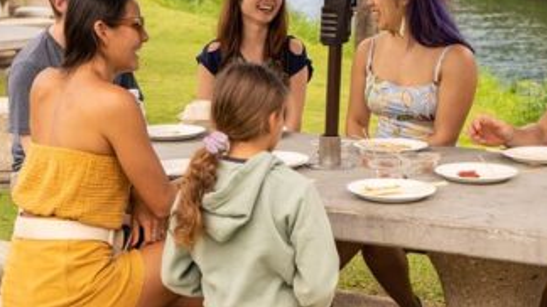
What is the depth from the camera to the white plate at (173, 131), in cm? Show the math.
Edges: (148, 133), (206, 130)
Actual size across the line of sight ≈ 20.3 cm
Size in the image = √((206 - 148)² + (133 - 130)²) = 58 px
Focal length ≈ 1100 px
Depth = focal length × actual size / size in the image = 1100 × 20.3 / 58 = 385.0 cm
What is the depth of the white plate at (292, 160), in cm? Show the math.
Edges: (274, 154), (310, 159)
Actual size across the line of sight ≈ 11.4 cm
Size in the image = √((310 - 274)² + (159 - 154)²) = 36 px
Depth = focal length × actual size / size in the image = 1100 × 11.4 / 36 = 348.3 cm
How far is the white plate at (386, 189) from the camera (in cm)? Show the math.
Edges: (346, 188), (436, 192)
Actual size across the line of sight ≈ 24.9 cm
Size in the image = √((436 - 346)² + (192 - 188)²) = 90 px
Depth = focal length × actual size / size in the image = 1100 × 24.9 / 90 = 304.3 cm
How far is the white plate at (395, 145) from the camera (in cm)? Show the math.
Edges: (354, 144), (428, 144)
Actual size across the line of sight ≈ 24.2 cm
Size in the image = 428 - 354 = 74 px
Depth = focal length × actual size / size in the image = 1100 × 24.2 / 74 = 359.7 cm
